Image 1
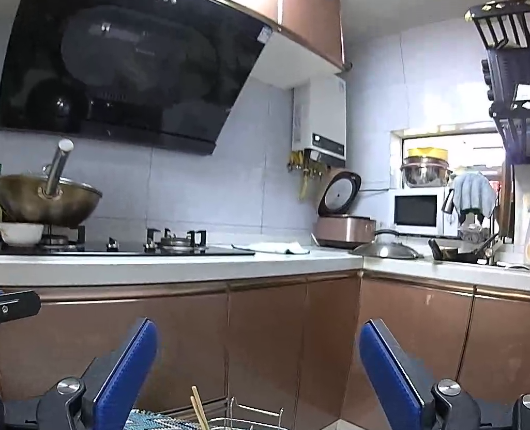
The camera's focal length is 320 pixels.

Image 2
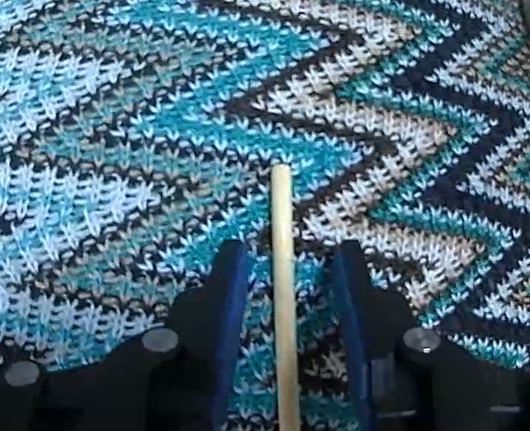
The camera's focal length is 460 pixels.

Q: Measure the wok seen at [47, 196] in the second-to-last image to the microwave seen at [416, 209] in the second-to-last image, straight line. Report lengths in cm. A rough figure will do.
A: 158 cm.
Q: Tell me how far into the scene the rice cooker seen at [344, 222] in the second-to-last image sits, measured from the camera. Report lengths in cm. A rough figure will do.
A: 159 cm.
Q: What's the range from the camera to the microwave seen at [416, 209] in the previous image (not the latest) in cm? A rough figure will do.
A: 153 cm.
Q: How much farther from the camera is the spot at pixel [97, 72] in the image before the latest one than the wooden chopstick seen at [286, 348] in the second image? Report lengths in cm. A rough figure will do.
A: 69 cm.
